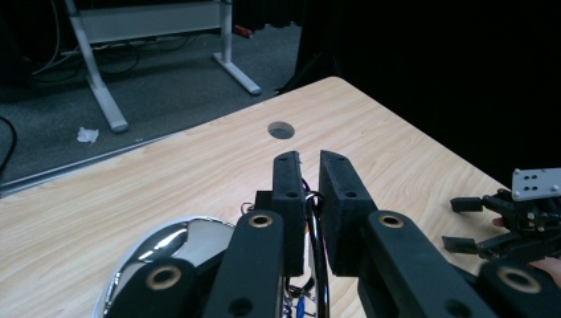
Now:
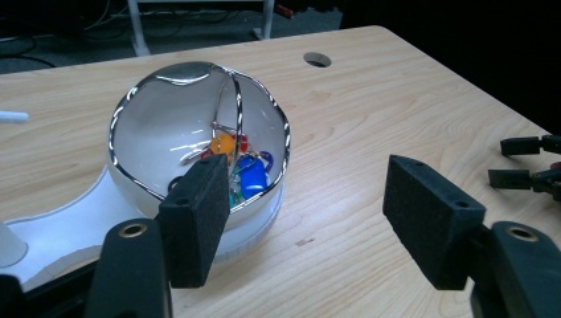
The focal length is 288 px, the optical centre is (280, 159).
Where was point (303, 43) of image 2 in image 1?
[266, 111]
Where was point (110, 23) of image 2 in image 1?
[62, 63]
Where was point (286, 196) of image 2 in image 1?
hidden
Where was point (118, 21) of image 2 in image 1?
[71, 60]
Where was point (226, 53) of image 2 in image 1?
[194, 138]
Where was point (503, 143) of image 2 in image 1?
[452, 202]
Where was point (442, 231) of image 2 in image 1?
on the gripper
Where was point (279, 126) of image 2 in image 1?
hidden
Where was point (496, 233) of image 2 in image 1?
on the gripper
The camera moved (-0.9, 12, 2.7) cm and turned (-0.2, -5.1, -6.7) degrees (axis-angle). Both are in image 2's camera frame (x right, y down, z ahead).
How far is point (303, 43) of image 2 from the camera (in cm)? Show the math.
Match in image 1: (266, 111)
Lens distortion: small
Corrected for the turn = (266, 111) rotated by (0.2, 5.1, 6.7) degrees = (297, 110)
Disparity in y = 110 - 43 = 67 px
Pixels from centre = 110 - 159 = -49 px
Depth = (focal length * move down - pixels from centre * move ahead) / disparity = (288 * 12 - (-49) * 2.7) / 67 = (3456 - (-132.3)) / 67 = 3588.3 / 67 = 53.6 cm
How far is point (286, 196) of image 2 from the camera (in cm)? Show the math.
Match in image 1: hidden, so can't triangulate
Estimated depth ≈ 29.3 cm
